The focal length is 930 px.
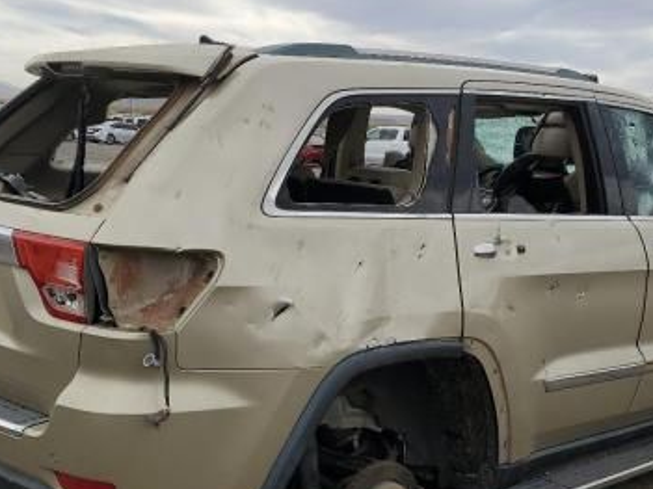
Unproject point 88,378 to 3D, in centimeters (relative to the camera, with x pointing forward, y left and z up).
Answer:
(255, 64, -36)

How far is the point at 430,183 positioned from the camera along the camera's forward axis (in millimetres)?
3183

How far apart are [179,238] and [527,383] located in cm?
148

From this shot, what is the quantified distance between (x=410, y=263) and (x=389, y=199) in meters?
0.30

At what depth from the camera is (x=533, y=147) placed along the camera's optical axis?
4086 mm

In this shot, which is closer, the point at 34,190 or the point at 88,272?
the point at 88,272

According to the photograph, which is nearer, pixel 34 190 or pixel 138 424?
pixel 138 424

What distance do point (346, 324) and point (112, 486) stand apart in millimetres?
810

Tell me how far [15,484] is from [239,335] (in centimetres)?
80

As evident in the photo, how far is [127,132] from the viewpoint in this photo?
301 cm

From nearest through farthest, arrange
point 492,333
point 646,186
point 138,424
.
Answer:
point 138,424 → point 492,333 → point 646,186

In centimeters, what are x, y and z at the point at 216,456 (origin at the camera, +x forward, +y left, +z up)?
(260, 31, -60)

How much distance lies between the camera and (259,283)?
103 inches

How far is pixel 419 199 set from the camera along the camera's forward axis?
3.14 metres

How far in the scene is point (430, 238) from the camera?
306 cm

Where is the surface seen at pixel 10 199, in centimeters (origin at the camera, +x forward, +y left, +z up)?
(289, 95, 13)

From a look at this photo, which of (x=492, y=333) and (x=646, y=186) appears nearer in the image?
(x=492, y=333)

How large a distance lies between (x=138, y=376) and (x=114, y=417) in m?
0.12

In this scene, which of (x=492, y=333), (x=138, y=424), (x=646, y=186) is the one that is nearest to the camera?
(x=138, y=424)

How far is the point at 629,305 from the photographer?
3.70 metres

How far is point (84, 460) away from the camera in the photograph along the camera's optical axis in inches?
99.9

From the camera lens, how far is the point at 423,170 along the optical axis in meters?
3.22

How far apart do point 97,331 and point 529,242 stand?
1590 mm
